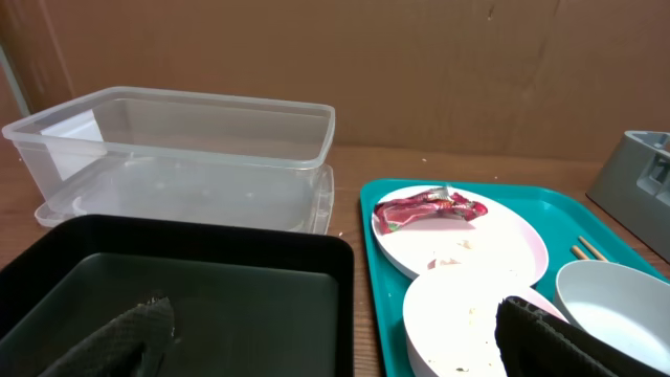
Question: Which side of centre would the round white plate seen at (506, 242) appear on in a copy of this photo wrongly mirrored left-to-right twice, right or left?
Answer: right

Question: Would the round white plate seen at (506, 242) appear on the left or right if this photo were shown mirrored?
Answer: left

